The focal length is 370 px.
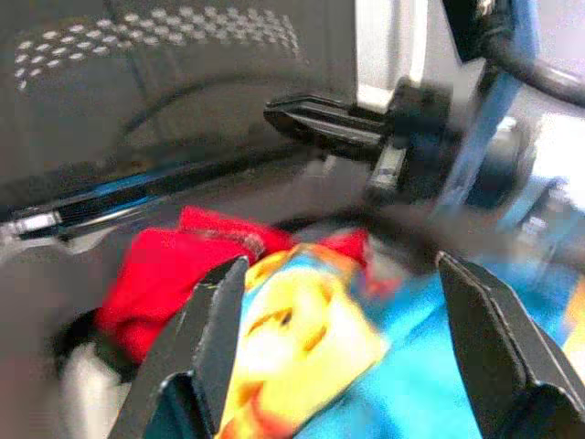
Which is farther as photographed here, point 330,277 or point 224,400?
point 330,277

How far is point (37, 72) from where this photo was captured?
1.014 feet

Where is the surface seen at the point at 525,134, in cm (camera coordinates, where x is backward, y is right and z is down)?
(-16.8, 10.5, -3.7)

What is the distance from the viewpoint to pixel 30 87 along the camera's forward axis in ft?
1.018

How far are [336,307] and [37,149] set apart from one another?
1.004 ft

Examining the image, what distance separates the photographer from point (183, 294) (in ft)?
1.104

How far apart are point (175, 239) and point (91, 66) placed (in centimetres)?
17.4

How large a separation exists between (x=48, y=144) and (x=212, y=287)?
33.1cm

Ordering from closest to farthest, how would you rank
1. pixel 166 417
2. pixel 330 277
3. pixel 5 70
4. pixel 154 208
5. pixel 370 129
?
pixel 166 417
pixel 370 129
pixel 330 277
pixel 5 70
pixel 154 208

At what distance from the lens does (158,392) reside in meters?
0.063

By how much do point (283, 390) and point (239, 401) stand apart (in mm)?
28

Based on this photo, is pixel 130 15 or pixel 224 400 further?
pixel 130 15

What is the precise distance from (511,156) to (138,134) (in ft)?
1.105

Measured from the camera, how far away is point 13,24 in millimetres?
289

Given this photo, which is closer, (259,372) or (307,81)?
(259,372)

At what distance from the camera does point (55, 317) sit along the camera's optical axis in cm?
32.8

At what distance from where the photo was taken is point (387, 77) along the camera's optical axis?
2.492 feet

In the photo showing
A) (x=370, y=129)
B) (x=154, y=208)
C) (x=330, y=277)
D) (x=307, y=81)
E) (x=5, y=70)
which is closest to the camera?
(x=370, y=129)

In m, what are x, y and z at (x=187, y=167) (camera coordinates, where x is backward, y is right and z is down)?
(-0.415, -0.121, -0.055)

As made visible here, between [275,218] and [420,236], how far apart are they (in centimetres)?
17.9

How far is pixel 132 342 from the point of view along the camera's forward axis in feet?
1.069

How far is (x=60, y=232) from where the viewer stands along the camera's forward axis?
340mm

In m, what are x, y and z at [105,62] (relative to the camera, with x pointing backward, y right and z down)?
(-0.334, -0.173, -0.140)
